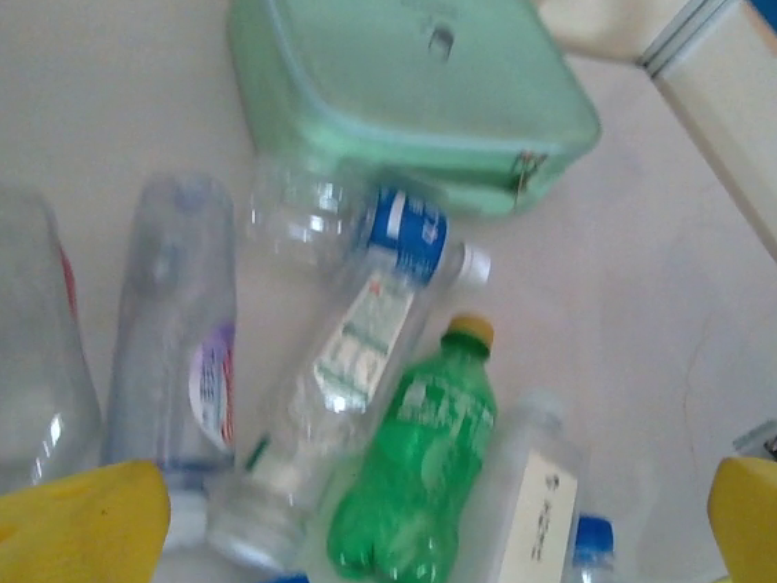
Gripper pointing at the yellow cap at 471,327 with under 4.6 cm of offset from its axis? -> no
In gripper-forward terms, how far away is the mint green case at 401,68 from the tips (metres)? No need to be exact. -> 0.32 m
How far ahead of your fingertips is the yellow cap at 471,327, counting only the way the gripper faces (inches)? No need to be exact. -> 9 in
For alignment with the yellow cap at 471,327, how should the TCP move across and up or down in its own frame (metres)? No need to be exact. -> right 0.02 m, down 0.10 m
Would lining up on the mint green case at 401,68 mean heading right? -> no
